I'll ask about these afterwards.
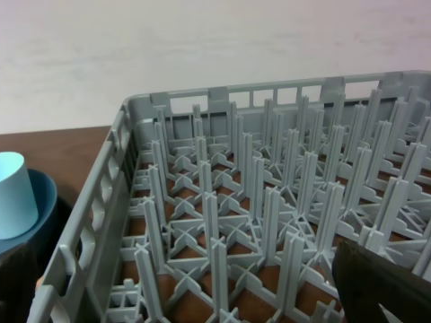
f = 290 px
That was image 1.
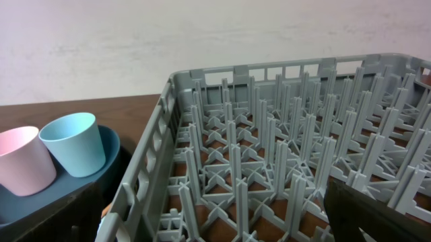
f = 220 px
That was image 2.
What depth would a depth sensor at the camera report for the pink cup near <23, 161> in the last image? approx. 288 millimeters
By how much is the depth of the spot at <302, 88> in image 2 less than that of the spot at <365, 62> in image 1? 146 millimeters
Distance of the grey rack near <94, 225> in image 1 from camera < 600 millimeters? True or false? true
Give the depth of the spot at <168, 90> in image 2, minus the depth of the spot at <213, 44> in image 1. -139 millimeters
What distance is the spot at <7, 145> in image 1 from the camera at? approx. 544 millimeters
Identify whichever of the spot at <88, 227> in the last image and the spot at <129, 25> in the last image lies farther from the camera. the spot at <129, 25> in the last image
